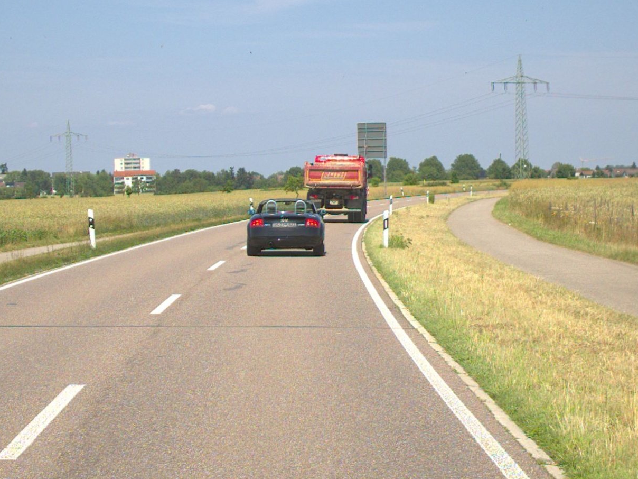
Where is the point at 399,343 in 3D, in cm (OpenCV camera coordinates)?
(81, 103, 1814)

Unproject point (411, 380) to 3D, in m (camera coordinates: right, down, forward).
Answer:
(0.75, 1.13, 14.67)

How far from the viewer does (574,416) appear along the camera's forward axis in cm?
1182

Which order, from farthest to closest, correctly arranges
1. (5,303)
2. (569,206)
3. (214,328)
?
(569,206) → (5,303) → (214,328)

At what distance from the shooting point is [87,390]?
45.0ft

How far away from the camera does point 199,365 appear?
15.7 meters

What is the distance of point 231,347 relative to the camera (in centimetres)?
1760

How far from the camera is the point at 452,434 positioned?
38.2 feet

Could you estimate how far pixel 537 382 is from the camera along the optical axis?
46.0 feet

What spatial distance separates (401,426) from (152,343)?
6089 millimetres

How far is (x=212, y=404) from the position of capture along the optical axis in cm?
1290

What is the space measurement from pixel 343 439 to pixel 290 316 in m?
10.5

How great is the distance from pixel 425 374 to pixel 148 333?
184 inches

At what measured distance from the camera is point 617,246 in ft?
157

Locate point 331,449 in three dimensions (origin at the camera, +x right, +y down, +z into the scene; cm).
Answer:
(7, 124, 1077)

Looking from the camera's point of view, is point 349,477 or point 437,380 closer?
point 349,477

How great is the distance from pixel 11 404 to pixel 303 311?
1014 centimetres

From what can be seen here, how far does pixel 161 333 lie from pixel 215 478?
31.3 ft

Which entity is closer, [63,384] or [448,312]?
[63,384]

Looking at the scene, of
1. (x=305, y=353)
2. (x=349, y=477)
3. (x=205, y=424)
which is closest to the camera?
(x=349, y=477)

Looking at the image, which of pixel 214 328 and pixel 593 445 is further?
pixel 214 328

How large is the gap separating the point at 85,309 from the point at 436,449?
40.7 feet

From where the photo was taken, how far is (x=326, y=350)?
17.3 metres
